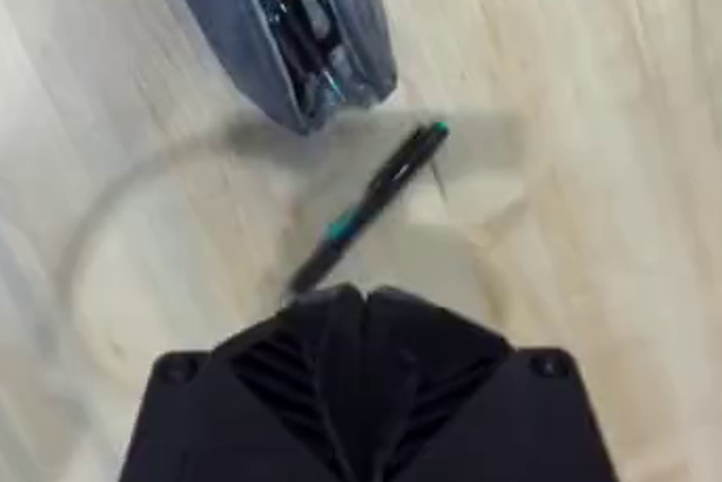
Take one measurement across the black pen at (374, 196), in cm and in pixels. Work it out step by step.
True size ≈ 13.0 cm
Opposite edges: (289, 290), (442, 122)
Apparent size = √((442 - 289)² + (290 - 122)²) = 227 px
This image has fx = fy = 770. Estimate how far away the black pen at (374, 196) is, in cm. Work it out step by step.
Distance from the camera = focal length · true size / apparent size = 770 · 13.0 / 227 = 44.1 cm
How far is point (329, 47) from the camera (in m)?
0.403
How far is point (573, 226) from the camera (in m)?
0.463
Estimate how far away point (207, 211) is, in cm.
43.7
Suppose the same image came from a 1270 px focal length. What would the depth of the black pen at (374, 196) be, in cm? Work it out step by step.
Distance from the camera = focal length · true size / apparent size = 1270 · 13.0 / 227 = 72.7 cm
